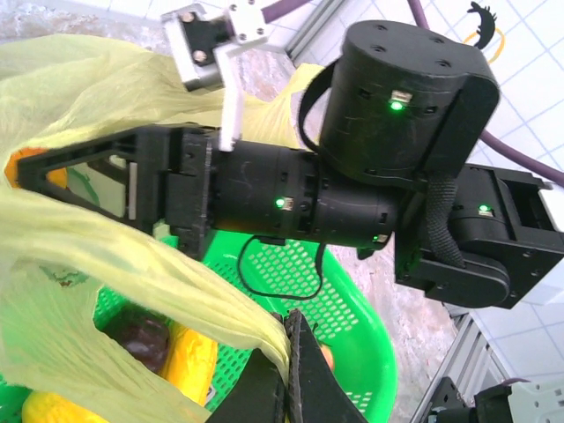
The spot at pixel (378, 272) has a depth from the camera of 0.602 m.
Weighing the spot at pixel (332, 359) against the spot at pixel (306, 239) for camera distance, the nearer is the spot at pixel (306, 239).
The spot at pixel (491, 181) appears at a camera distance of 0.203 m.
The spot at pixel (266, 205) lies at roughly 0.188 m from the camera.
